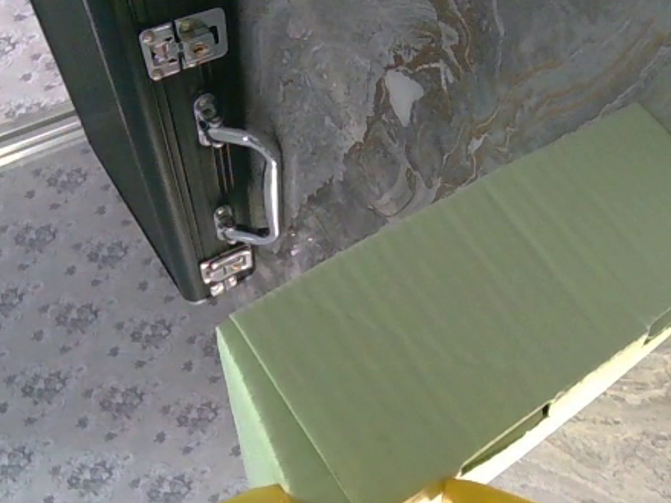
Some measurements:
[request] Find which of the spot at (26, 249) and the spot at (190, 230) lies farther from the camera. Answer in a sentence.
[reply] The spot at (26, 249) is further away.
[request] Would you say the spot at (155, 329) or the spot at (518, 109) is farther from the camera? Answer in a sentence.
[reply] The spot at (155, 329) is the more distant one.
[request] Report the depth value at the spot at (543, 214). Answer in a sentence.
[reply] The spot at (543, 214) sits about 112 mm away.
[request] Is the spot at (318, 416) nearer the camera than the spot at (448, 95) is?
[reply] yes
